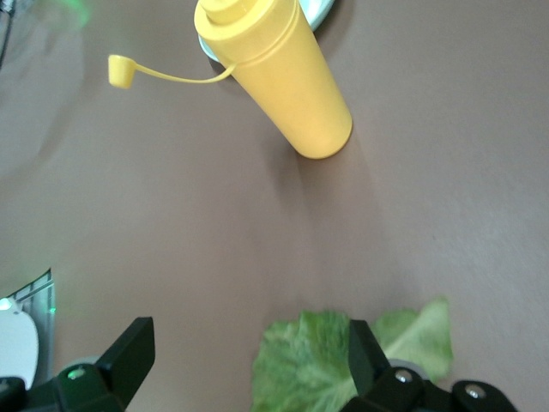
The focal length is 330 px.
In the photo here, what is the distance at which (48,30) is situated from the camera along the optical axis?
0.77 meters

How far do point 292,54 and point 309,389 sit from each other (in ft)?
0.78

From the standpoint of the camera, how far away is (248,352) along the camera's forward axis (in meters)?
0.30

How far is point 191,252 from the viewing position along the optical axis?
1.185 ft

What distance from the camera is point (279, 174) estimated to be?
1.120 ft

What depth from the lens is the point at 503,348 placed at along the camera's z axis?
0.22 m

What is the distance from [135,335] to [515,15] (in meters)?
0.37

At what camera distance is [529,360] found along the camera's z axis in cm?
20.8

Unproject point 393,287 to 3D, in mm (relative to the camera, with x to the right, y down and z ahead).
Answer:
(91, 63, 258)

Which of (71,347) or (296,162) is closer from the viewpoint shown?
(296,162)

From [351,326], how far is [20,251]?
58.3 centimetres

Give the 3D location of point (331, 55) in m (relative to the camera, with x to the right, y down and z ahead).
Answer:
(0.060, -0.166, 0.360)

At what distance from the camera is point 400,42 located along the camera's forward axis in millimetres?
326

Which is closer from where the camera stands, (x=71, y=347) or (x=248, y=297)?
(x=248, y=297)

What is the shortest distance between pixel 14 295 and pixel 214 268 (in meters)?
0.37

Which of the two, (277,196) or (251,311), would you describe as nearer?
(251,311)

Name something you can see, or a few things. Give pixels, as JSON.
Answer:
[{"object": "leaf", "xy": [343, 360]}]

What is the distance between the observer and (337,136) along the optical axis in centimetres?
29.2
